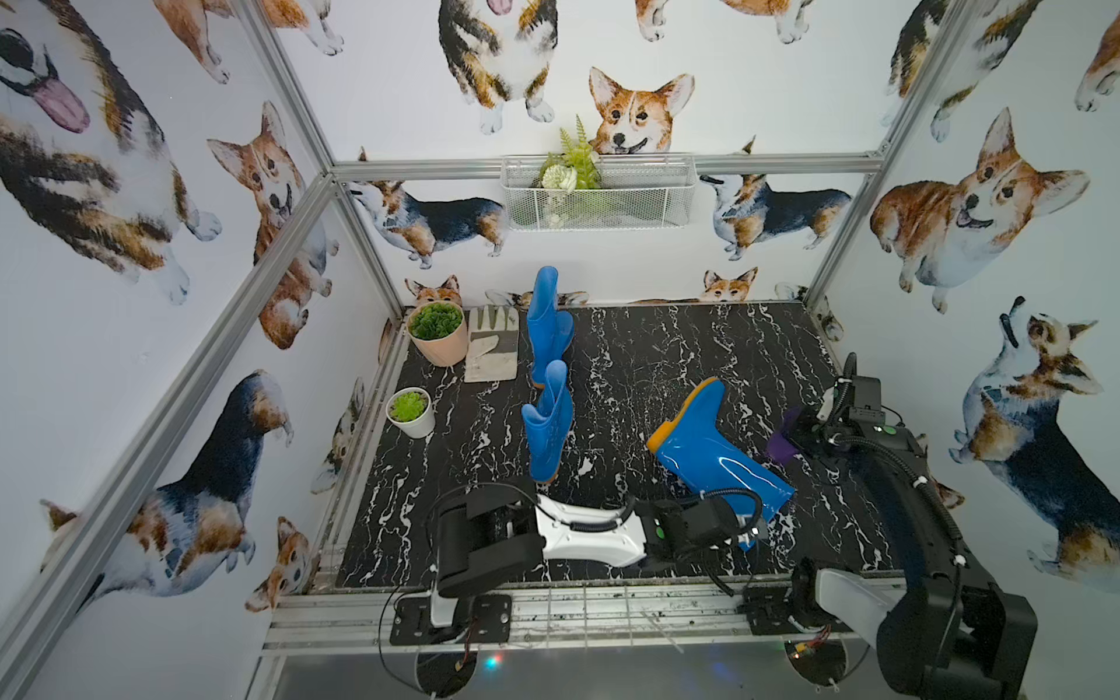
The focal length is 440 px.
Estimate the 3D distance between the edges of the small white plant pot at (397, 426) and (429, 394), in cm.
9.1
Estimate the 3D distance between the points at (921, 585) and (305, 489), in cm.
99.8
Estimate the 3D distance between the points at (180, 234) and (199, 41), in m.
0.301
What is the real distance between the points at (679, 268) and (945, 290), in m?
0.575
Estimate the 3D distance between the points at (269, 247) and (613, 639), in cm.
90.7
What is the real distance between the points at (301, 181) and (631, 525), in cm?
89.6
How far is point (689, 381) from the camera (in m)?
1.081
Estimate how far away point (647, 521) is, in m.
0.607
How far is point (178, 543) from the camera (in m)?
0.581
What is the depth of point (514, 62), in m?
0.806
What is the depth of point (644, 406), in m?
1.035
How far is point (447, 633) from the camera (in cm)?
64.4
